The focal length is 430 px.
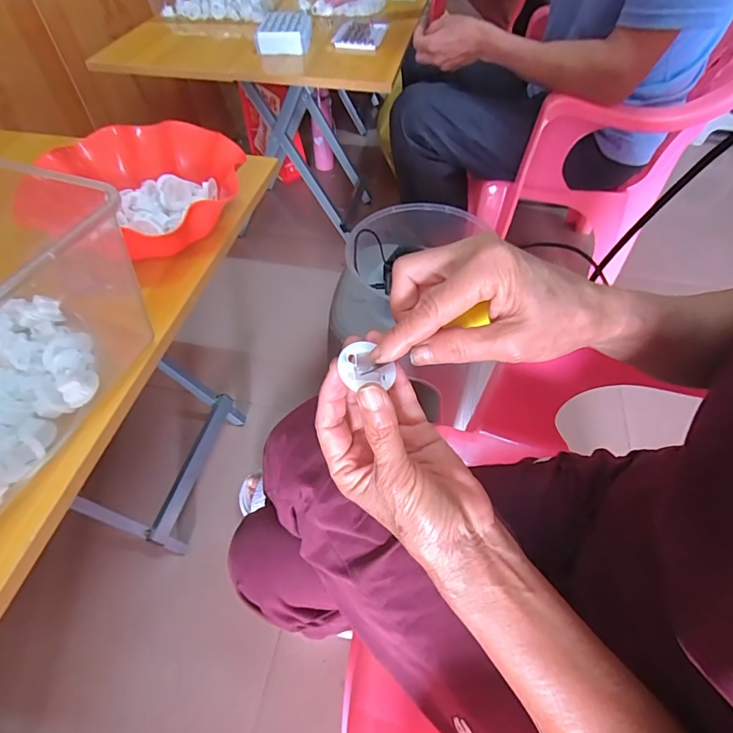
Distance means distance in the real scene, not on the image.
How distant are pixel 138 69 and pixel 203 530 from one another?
0.881m

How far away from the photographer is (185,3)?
0.975m

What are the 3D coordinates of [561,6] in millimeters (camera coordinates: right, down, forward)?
(348, -644, 768)

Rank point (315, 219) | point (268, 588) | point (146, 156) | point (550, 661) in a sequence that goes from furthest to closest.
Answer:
point (315, 219) > point (146, 156) > point (268, 588) > point (550, 661)

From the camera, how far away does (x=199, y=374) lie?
95.8cm

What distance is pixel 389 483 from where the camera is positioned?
0.737 ft

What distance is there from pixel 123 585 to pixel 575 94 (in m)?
1.122

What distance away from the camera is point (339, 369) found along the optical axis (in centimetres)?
23.5

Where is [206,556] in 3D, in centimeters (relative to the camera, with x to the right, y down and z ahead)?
(-28.5, 33.7, 76.4)

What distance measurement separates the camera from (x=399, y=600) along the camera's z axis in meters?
0.297

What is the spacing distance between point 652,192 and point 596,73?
363 mm

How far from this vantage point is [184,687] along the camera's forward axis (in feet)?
2.132

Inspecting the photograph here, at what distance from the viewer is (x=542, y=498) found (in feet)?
1.317

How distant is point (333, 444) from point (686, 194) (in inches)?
82.14

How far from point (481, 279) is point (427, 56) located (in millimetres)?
790

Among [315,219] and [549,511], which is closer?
[549,511]

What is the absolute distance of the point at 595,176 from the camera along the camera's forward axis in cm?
86.4

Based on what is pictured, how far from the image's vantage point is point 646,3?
0.591m

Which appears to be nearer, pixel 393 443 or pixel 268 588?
pixel 393 443

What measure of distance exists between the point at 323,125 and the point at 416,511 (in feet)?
4.343

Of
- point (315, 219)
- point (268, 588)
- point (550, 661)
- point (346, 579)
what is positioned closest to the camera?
point (550, 661)

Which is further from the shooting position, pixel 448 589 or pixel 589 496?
pixel 589 496

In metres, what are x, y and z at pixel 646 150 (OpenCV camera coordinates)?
(0.535, -0.413, 0.819)
